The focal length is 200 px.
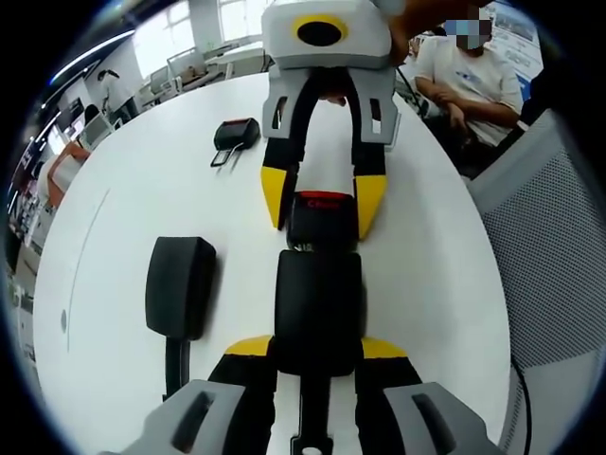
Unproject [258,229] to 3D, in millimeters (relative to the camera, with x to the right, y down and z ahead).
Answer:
(-45, -14, 163)

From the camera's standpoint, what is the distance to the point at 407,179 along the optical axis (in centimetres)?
19.1

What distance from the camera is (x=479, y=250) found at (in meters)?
0.151

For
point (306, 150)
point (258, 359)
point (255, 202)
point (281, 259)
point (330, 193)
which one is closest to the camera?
point (258, 359)

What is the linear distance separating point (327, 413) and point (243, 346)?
0.230ft

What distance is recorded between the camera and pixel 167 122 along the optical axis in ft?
0.989

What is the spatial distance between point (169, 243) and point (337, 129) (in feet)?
0.770

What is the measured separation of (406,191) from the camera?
7.18 inches

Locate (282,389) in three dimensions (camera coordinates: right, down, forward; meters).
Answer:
(-0.019, 0.093, 0.107)

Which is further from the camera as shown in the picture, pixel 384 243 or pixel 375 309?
pixel 384 243

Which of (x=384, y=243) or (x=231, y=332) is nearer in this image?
(x=231, y=332)

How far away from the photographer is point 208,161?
210 millimetres

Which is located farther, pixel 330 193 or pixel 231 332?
pixel 330 193

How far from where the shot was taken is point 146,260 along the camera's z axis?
0.492 ft

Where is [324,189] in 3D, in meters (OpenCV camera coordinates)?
(0.012, -0.053, 0.182)

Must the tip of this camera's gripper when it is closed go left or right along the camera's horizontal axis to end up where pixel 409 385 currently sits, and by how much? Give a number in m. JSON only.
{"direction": "right", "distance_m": 0.034}

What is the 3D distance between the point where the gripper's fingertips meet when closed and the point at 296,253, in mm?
56

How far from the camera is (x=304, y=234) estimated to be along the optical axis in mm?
138

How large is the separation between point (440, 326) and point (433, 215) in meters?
0.104

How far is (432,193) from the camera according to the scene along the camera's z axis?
182 millimetres

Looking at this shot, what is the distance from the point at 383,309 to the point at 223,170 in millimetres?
210

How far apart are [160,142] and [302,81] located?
0.316 m

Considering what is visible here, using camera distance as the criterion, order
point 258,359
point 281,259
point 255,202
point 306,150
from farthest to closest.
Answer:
point 306,150 → point 255,202 → point 281,259 → point 258,359

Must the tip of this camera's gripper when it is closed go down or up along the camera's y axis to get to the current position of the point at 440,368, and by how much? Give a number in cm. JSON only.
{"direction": "down", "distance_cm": 3.3}

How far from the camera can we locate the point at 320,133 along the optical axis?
229mm

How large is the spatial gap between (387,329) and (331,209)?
0.094 meters

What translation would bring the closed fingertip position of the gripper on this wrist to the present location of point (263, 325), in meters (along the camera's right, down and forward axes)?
(-0.036, -0.004, 0.012)
